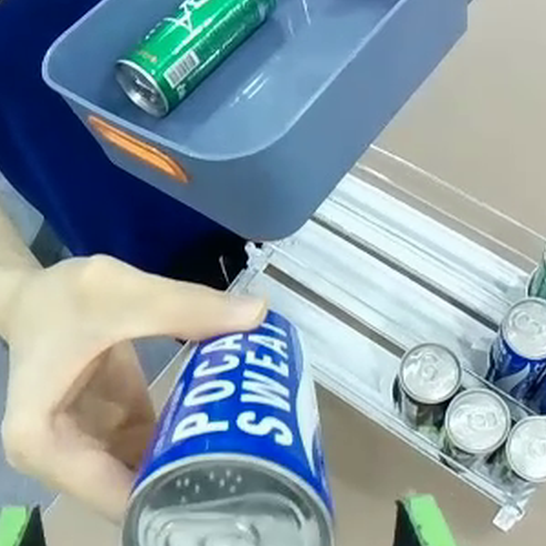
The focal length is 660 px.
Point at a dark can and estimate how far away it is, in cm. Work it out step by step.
Position in the image: (431, 371)
Edges: (399, 374), (451, 397)
Span in the image = √((451 - 399)² + (397 - 374)²) = 57 px
Actual span ≈ 4.6 cm
Distance = focal length · actual span / span in the image = 660 · 4.6 / 57 = 53.3 cm
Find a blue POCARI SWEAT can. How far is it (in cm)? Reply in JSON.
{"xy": [530, 338], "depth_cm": 47.9}
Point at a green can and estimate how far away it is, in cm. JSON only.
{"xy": [185, 48], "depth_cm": 43.4}
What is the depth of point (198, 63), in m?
0.445
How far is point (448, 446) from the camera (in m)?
0.526
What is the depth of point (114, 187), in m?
0.714
